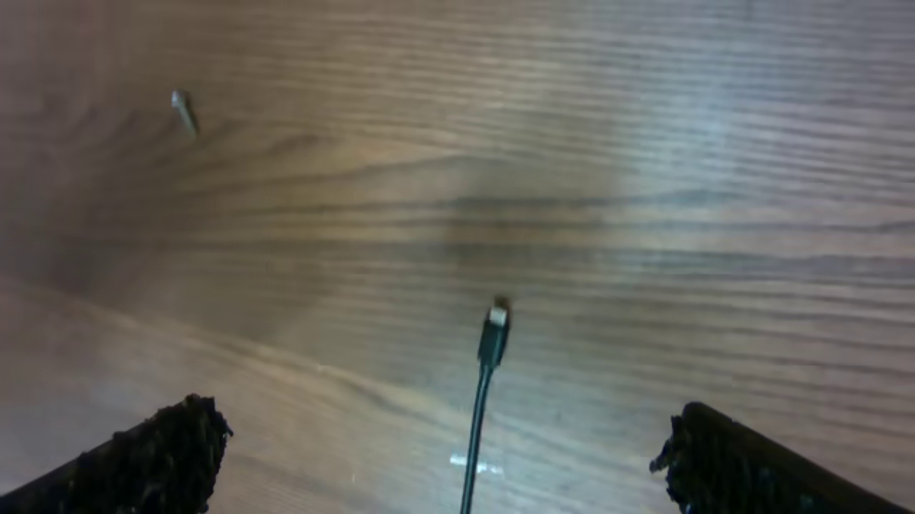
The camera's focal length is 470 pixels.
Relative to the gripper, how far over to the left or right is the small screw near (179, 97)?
left 147 millimeters

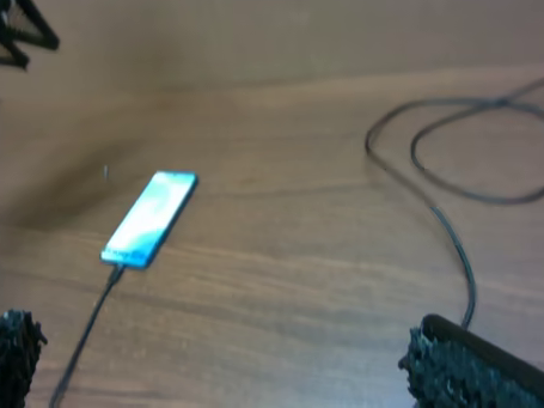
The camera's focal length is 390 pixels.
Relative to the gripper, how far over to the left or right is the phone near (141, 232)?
left 116 millimeters

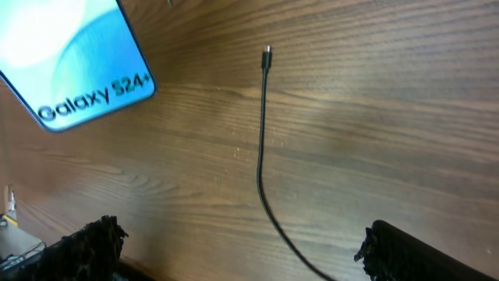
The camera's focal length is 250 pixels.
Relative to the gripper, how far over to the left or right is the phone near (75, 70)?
left 103 millimeters

